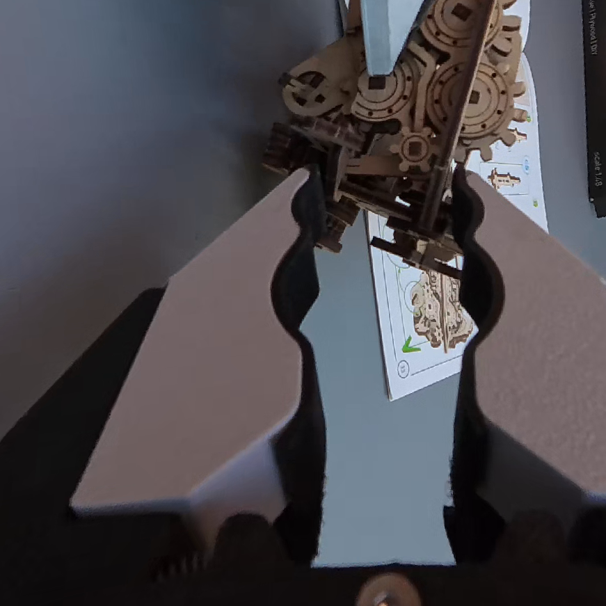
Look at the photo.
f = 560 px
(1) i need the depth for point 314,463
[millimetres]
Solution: 85
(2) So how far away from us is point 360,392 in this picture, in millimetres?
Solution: 197
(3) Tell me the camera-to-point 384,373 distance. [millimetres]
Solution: 204
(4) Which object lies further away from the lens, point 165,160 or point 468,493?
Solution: point 468,493
